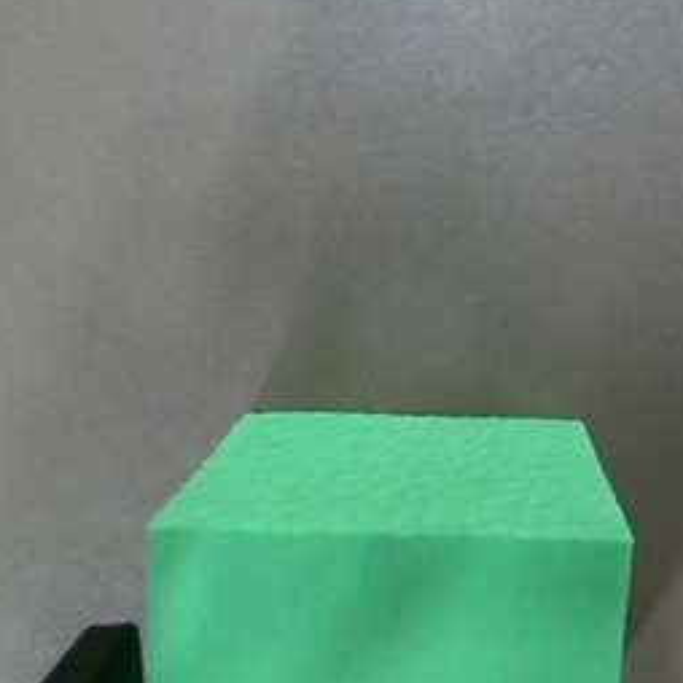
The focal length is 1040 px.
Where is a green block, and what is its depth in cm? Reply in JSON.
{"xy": [388, 600], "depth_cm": 13.0}
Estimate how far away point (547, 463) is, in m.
0.160
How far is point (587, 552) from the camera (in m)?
0.130
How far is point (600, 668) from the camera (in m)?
0.131
